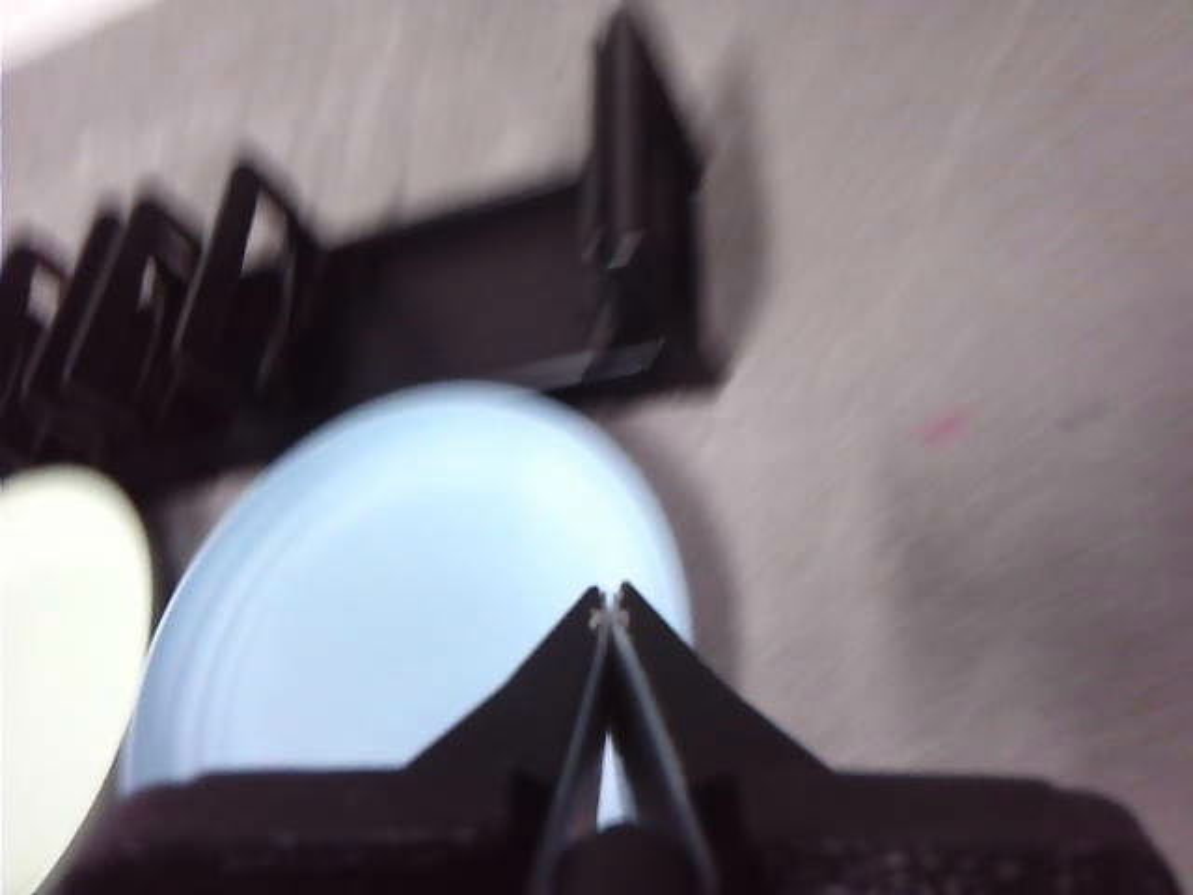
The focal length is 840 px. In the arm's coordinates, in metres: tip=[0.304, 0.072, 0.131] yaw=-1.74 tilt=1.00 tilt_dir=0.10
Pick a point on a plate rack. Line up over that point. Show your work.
Plate rack: at (466, 308)
Spot straight below the gripper: (774, 768)
Offset right in the image: about -0.109 m
Offset up in the image: about 0.189 m
Image right, in the arm's axes = (cos(yaw), sin(yaw)) = (cos(-1.74), sin(-1.74)) = (-0.168, -0.986)
Image up, in the arm's axes = (-sin(yaw), cos(yaw)) = (0.986, -0.168)
Move = offset right * image right + offset up * image up = -0.109 * (-0.168, -0.986) + 0.189 * (0.986, -0.168) = (0.205, 0.076) m
New position = tip + move = (0.304, 0.072) + (0.205, 0.076) = (0.509, 0.148) m
Distance to move = sqrt(0.205^2 + 0.076^2) = 0.219 m
Lined up before moving (within 0.02 m)? 0.219 >= 0.02, so no
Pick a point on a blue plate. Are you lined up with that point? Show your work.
Blue plate: at (401, 578)
Spot straight below the gripper: (774, 768)
Offset right in the image: about -0.131 m
Offset up in the image: about 0.075 m
Image right, in the arm's axes = (cos(yaw), sin(yaw)) = (cos(-1.74), sin(-1.74)) = (-0.168, -0.986)
Image up, in the arm's axes = (-sin(yaw), cos(yaw)) = (0.986, -0.168)
Move = offset right * image right + offset up * image up = -0.131 * (-0.168, -0.986) + 0.075 * (0.986, -0.168) = (0.096, 0.117) m
New position = tip + move = (0.304, 0.072) + (0.096, 0.117) = (0.400, 0.189) m
Distance to move = sqrt(0.096^2 + 0.117^2) = 0.151 m
Lined up (within 0.02 m)? 0.151 >= 0.02, so no
